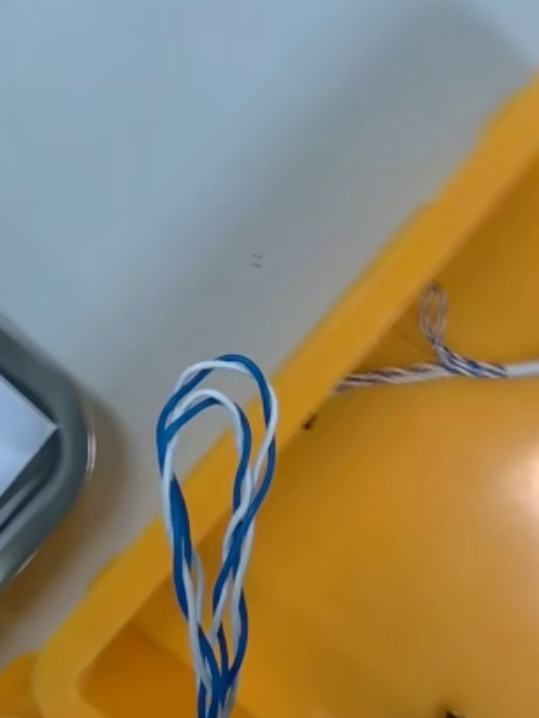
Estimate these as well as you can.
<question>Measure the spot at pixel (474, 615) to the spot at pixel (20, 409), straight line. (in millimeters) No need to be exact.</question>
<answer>Roughly 213 mm in a straight line.</answer>
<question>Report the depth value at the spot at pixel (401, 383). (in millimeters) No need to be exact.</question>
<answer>287 mm or so.</answer>
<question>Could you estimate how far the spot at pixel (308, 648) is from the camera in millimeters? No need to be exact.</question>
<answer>295 mm or so.</answer>
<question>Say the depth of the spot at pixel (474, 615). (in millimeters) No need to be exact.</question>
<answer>300 mm from the camera.</answer>
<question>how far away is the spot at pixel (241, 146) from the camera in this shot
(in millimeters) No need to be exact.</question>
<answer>That's 280 mm.</answer>
